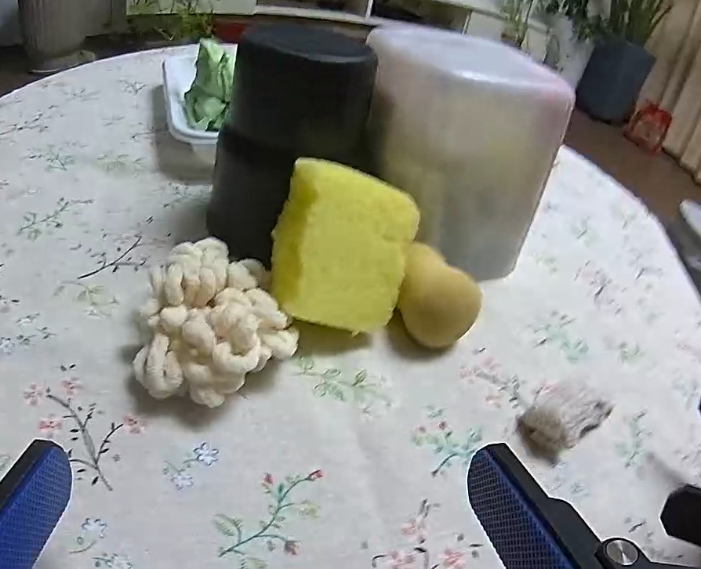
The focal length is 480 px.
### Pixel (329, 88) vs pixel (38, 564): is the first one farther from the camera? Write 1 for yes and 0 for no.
1

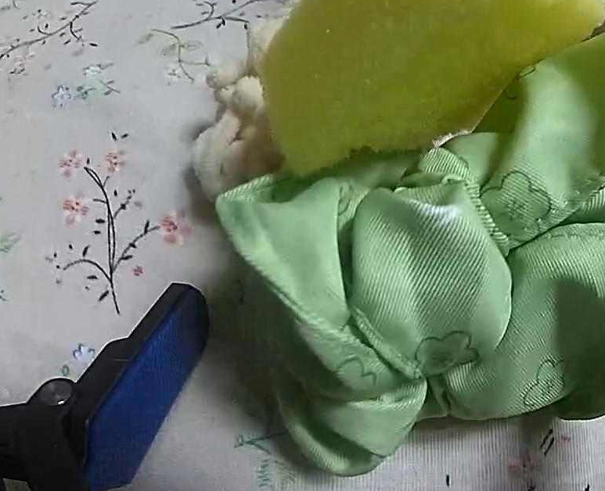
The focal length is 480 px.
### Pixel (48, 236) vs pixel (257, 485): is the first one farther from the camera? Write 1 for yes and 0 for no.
1

